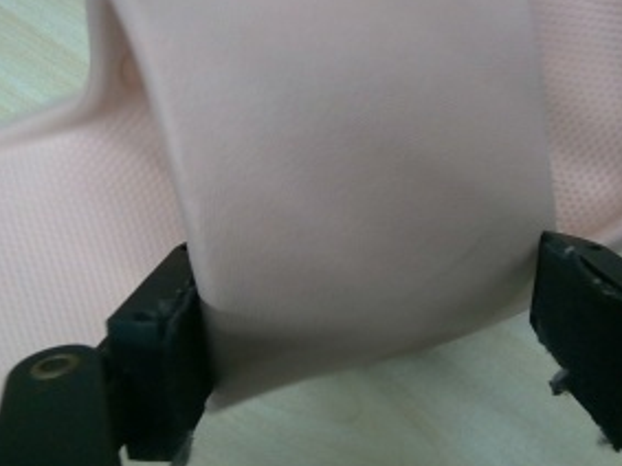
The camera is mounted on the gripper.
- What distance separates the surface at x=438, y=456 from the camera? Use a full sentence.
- The depth of the surface at x=438, y=456 is 14.9 centimetres.
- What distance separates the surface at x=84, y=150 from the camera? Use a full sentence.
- The depth of the surface at x=84, y=150 is 15.9 centimetres.
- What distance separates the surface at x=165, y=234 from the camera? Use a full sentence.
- The depth of the surface at x=165, y=234 is 15.5 centimetres.
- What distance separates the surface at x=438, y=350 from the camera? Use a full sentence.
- The depth of the surface at x=438, y=350 is 14.9 centimetres.
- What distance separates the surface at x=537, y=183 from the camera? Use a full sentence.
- The depth of the surface at x=537, y=183 is 11.8 centimetres.
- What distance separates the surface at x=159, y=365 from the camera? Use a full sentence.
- The depth of the surface at x=159, y=365 is 7.1 centimetres.
